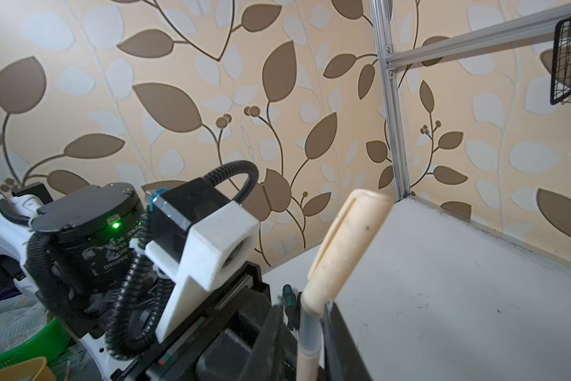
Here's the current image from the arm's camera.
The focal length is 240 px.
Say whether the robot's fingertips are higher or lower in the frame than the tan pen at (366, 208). Lower
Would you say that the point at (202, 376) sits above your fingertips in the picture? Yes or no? No
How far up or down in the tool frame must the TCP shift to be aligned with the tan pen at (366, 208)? Up by 4.2 centimetres
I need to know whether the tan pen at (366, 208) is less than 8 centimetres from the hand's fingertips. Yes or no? Yes
